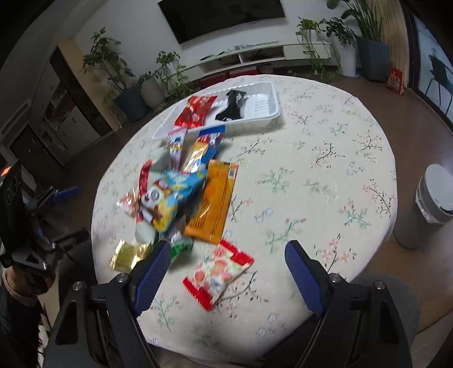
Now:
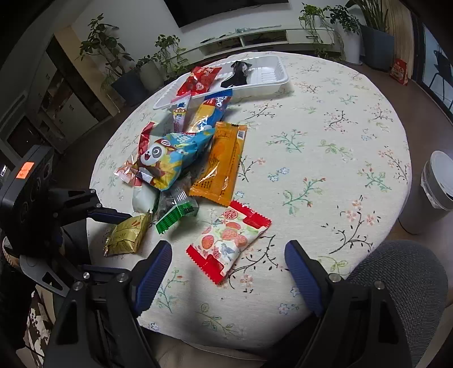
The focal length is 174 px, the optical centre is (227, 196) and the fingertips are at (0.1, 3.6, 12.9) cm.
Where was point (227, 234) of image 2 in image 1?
[216, 270]
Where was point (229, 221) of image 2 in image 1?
[218, 258]
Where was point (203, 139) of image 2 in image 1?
[197, 181]
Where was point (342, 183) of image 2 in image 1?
[321, 223]
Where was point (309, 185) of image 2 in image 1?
[290, 226]
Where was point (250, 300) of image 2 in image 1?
[235, 324]
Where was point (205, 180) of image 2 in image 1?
[198, 219]
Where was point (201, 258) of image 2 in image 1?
[194, 289]
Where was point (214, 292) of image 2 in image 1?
[205, 316]
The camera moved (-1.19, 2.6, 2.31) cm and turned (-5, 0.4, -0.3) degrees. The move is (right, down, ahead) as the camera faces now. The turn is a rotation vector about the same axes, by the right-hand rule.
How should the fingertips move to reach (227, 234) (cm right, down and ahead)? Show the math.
In image 1: (216, 270)
Lens distortion: too large to triangulate
Estimated depth ≈ 13.3 cm
Right of the camera = (x - centre x) × depth / focal length = (227 - 227) × 13.3 / 174 = 0.0 cm
Down from the camera = (y - centre y) × depth / focal length = (234 - 196) × 13.3 / 174 = 2.9 cm
From the fingertips = (right, down, depth) - fingertips = (0.0, 2.9, 13.3) - (0.1, 3.6, 12.9) = (-0.1, -0.7, 0.4) cm
Is that point where the fingertips would close? maybe
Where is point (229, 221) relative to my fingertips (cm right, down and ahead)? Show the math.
In image 1: (218, 258)
Lens distortion: too large to triangulate
Estimated depth ≈ 14.3 cm
Right of the camera = (x - centre x) × depth / focal length = (229 - 227) × 14.3 / 174 = 0.2 cm
Down from the camera = (y - centre y) × depth / focal length = (221 - 196) × 14.3 / 174 = 2.1 cm
From the fingertips = (right, down, depth) - fingertips = (0.2, 2.1, 14.3) - (0.1, 3.6, 12.9) = (0.1, -1.5, 1.4) cm
Is that point where the fingertips would close? no
